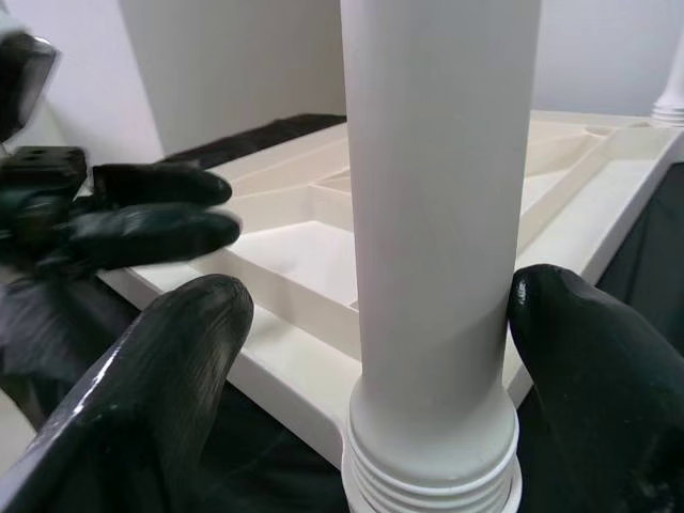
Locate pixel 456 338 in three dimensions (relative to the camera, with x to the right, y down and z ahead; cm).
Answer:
(2.2, 1.7, 8.4)

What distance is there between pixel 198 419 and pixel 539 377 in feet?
0.207

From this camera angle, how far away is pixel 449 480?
8.8 cm

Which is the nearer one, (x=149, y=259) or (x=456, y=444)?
(x=456, y=444)

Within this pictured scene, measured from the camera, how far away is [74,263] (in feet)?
0.574

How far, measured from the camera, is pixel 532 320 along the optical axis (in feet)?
0.275

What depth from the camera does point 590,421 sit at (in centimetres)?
6.9

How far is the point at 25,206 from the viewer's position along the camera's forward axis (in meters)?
0.169

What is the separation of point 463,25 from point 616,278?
0.270 metres

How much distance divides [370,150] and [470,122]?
17 mm

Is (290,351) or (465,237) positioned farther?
(290,351)

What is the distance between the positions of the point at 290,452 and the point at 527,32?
0.168 metres

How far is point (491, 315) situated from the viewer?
0.085 m

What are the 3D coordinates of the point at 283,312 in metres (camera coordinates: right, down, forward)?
(-0.029, 0.032, 0.217)

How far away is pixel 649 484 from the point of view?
5.9 centimetres

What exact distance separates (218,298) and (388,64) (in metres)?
0.052

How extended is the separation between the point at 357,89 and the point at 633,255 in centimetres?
30.4

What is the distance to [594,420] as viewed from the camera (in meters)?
0.068

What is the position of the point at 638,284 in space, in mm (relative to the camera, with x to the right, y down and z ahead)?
(190, 23, 275)

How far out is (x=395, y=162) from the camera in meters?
0.074

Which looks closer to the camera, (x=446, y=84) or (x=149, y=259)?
(x=446, y=84)
